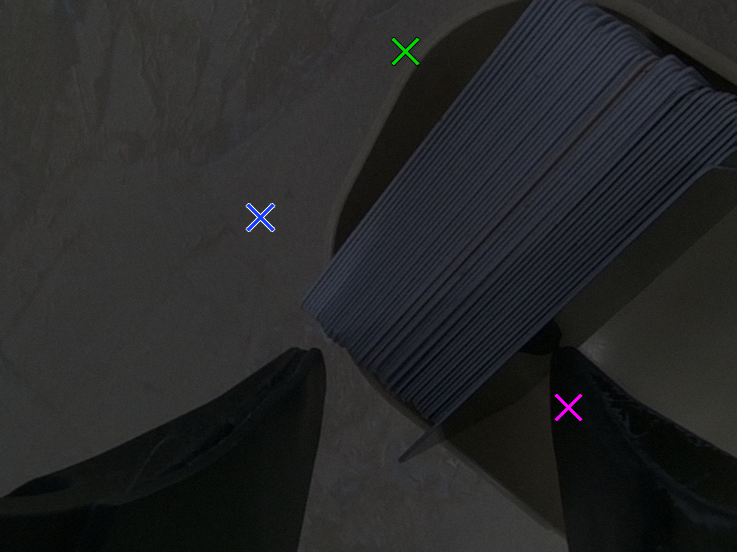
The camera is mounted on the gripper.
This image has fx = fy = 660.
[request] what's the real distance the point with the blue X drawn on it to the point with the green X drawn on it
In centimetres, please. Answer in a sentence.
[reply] The actual distance between the point with the blue X drawn on it and the point with the green X drawn on it is close to 7.4 cm.
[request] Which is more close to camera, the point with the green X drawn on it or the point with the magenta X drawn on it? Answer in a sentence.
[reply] Of the point with the green X drawn on it and the point with the magenta X drawn on it, nearest the camera position is the point with the magenta X drawn on it.
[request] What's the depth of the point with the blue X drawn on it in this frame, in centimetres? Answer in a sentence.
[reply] The camera is separated from the point with the blue X drawn on it by 22.2 cm.
